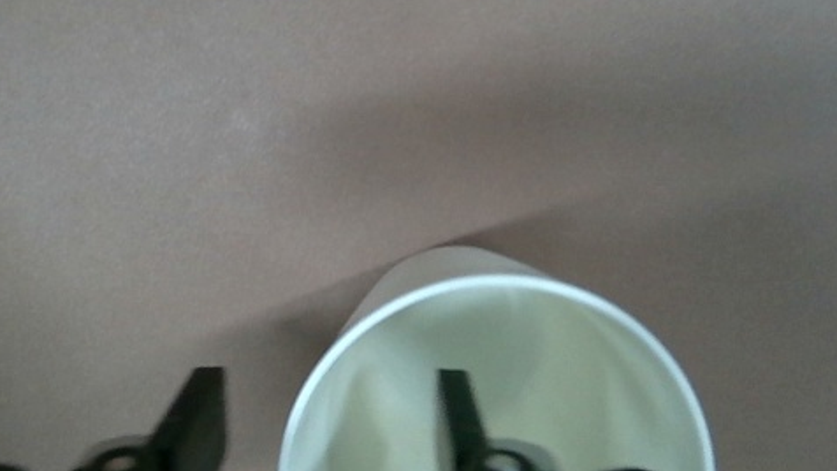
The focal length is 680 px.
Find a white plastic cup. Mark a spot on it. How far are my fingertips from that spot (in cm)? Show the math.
Where the fingertips would meet: at (328, 428), depth ≈ 16.4 cm
White plastic cup: at (570, 378), depth ≈ 18.5 cm
Ahead = object depth - fingertip depth = 18.5 - 16.4 = 2.1 cm
Right of the fingertips ≈ 6.5 cm
Down from the fingertips ≈ -0.6 cm
Distance = √(ahead² + right² + down²) = √(2.1² + 6.5² + (-0.6)²) = 6.9 cm
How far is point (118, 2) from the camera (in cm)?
19.7
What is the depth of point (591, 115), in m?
0.195
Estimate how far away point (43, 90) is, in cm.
20.0
